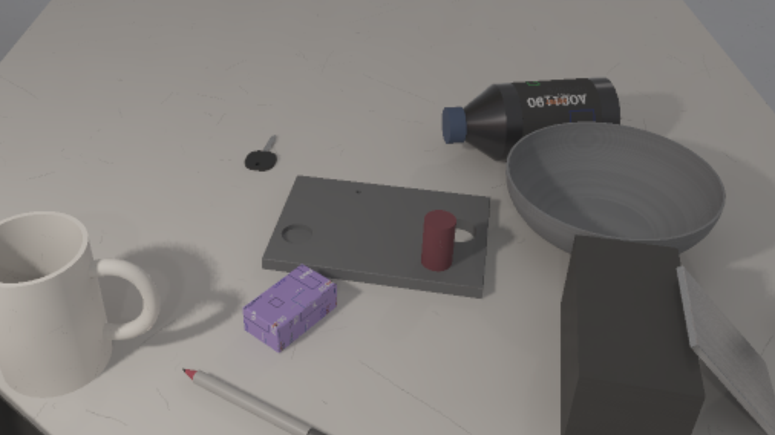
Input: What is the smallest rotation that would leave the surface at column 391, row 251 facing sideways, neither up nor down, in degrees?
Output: 90 deg
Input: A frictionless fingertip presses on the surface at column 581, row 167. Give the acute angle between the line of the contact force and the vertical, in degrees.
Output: 44 deg
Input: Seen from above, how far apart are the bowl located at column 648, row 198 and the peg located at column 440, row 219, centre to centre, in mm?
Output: 132 millimeters
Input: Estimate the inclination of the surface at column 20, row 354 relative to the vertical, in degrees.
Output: 0 deg
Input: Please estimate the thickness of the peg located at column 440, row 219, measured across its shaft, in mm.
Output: 21 millimeters
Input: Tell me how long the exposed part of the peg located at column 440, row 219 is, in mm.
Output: 36 millimeters
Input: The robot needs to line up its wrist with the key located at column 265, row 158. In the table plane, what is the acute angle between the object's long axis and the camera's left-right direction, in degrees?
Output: 79 deg
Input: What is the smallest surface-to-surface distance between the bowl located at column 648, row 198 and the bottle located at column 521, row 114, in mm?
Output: 8 millimeters
